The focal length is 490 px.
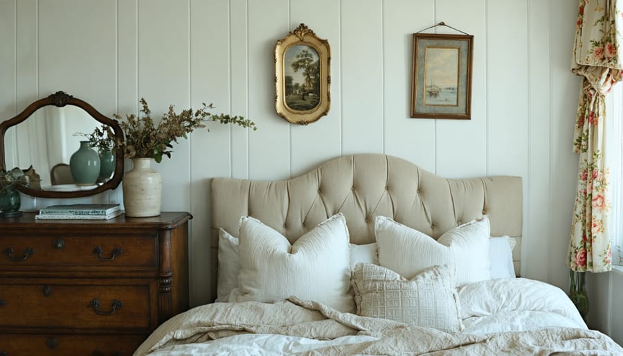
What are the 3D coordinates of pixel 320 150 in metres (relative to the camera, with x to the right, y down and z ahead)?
(0.05, -0.14, 2.58)

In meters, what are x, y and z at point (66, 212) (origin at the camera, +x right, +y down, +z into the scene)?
(-1.14, 0.16, 2.28)

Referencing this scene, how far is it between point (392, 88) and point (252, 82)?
0.74 meters

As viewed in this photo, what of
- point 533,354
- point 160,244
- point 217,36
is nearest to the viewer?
point 533,354

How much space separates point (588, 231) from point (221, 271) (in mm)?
1836

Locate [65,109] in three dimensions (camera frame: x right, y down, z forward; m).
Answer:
(-1.29, -0.36, 2.56)

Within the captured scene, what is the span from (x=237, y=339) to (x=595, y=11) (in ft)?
7.41

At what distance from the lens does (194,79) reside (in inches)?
101

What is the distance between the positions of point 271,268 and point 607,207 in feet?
5.45

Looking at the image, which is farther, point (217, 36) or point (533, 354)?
point (217, 36)

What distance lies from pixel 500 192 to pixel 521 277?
19.7 inches

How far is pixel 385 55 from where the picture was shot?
2582mm

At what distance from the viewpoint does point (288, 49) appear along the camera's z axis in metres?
2.54

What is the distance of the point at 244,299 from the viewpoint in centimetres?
212

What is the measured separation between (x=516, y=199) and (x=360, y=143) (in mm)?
852

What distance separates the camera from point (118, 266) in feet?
7.11

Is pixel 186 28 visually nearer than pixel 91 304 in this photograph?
No

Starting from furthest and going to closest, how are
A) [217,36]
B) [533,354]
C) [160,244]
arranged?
1. [217,36]
2. [160,244]
3. [533,354]

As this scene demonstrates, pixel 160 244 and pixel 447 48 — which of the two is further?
pixel 447 48

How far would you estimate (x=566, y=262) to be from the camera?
257 centimetres

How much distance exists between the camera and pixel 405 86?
259 cm

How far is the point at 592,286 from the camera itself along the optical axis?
2.61 meters

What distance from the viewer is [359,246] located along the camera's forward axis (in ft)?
7.78
